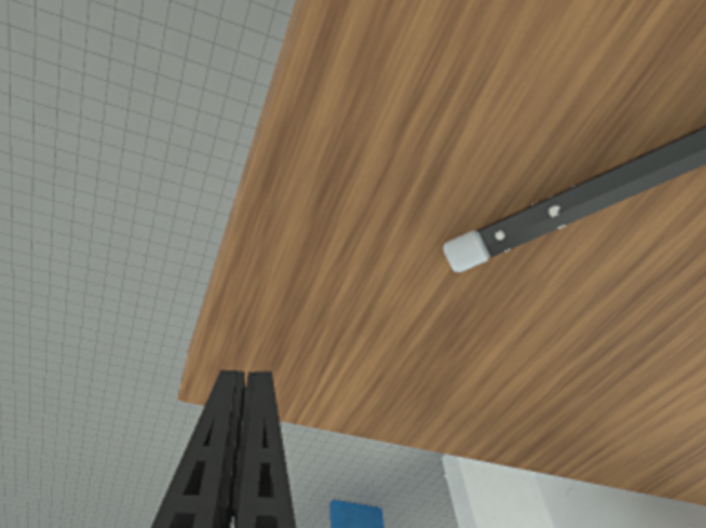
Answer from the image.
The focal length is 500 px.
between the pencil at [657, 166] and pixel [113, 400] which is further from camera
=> pixel [113, 400]
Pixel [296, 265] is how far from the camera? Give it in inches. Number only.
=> 5.9
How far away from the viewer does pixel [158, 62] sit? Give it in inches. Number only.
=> 38.8
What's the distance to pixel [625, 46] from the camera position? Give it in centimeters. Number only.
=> 12.0
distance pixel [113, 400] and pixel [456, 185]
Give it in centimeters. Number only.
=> 179.9
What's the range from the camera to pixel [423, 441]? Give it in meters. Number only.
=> 0.214
